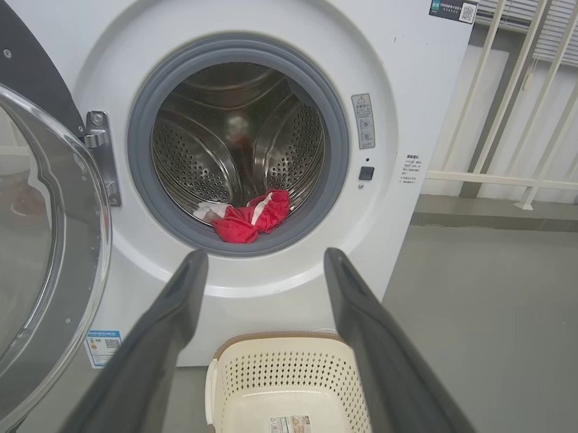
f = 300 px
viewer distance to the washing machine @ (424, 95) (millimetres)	422
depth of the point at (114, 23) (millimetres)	312
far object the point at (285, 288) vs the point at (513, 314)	point at (513, 314)
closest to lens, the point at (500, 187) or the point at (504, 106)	point at (504, 106)
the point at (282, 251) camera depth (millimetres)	525
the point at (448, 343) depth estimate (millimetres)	798
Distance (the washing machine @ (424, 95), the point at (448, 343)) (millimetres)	669
